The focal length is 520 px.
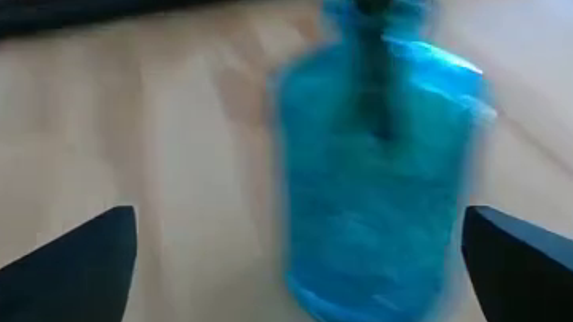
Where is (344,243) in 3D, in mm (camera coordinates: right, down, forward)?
(18, 25, 162)

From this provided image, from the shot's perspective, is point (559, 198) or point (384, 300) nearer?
point (384, 300)

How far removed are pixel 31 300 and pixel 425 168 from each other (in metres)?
0.108

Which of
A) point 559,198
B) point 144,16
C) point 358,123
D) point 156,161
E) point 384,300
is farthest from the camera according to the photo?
point 144,16

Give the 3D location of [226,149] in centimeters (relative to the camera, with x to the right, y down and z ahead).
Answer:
(-3.2, -0.7, 27.3)

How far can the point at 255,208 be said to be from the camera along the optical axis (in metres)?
0.236

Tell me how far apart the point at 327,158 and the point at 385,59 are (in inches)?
1.30

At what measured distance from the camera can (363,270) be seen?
165 millimetres

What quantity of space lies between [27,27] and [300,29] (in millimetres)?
220

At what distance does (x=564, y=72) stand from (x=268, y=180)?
19.7 centimetres

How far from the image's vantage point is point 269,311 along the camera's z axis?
19.1 centimetres

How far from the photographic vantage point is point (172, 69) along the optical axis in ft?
1.146

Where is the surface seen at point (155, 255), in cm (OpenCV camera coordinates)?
(-5.5, 4.0, 21.5)

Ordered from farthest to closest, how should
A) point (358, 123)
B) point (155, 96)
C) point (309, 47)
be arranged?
point (309, 47), point (155, 96), point (358, 123)

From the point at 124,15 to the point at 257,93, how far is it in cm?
17.3

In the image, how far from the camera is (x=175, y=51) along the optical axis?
0.372m

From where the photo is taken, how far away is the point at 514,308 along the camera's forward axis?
0.299 ft

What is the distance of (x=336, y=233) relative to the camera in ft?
0.531

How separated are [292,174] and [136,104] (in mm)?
185

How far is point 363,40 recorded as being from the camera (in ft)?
0.436

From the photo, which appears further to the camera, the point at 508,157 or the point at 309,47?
the point at 309,47

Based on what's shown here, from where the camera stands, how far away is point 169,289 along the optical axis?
0.200 meters
